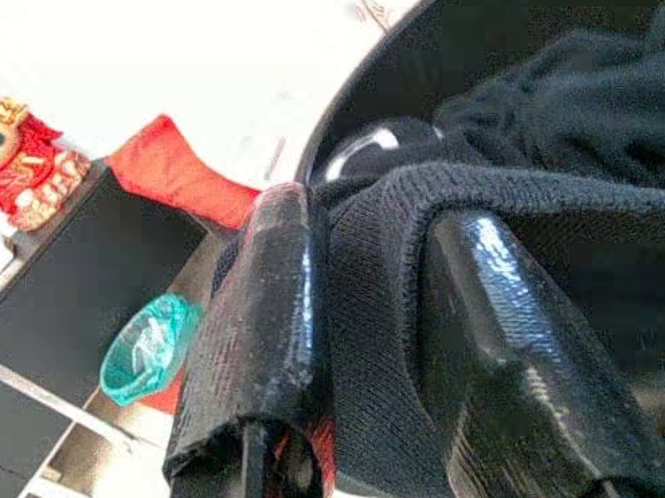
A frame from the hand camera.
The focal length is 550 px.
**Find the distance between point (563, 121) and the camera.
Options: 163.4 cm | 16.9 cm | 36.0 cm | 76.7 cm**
16.9 cm

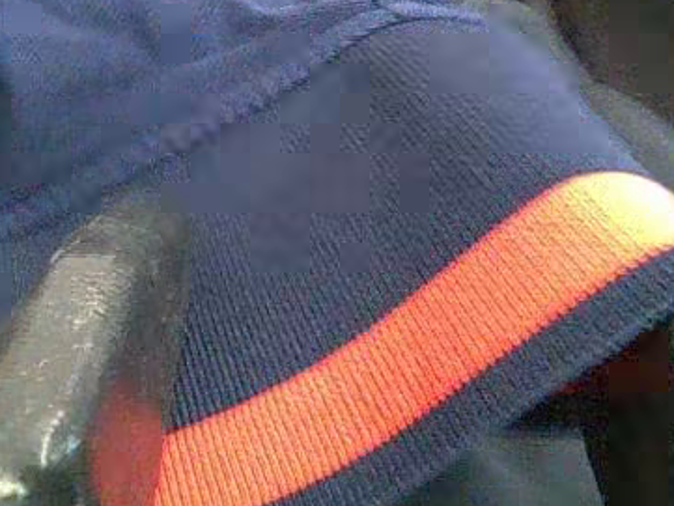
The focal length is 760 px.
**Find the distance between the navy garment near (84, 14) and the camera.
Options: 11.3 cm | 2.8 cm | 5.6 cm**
11.3 cm

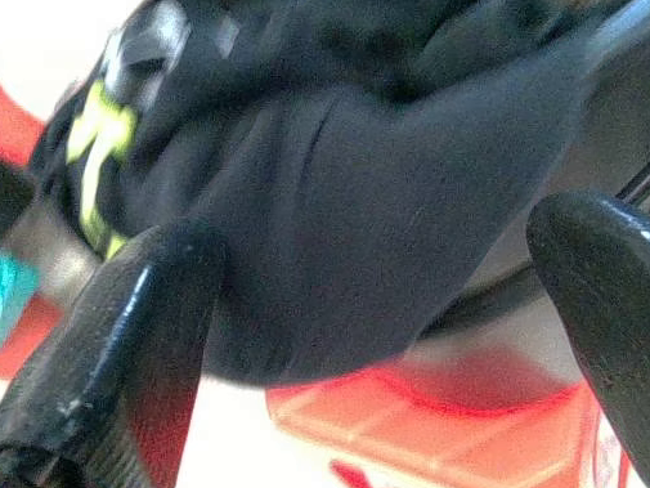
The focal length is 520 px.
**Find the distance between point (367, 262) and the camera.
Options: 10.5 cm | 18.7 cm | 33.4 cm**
10.5 cm

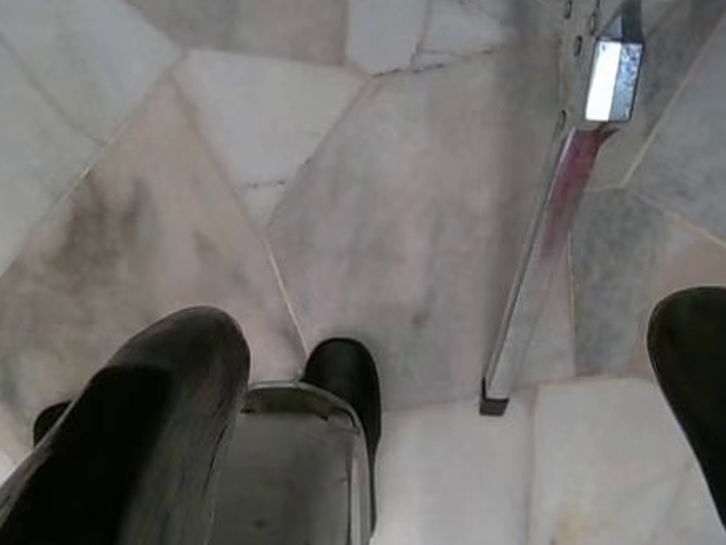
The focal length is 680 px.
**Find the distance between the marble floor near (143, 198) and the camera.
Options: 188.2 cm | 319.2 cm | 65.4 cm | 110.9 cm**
65.4 cm

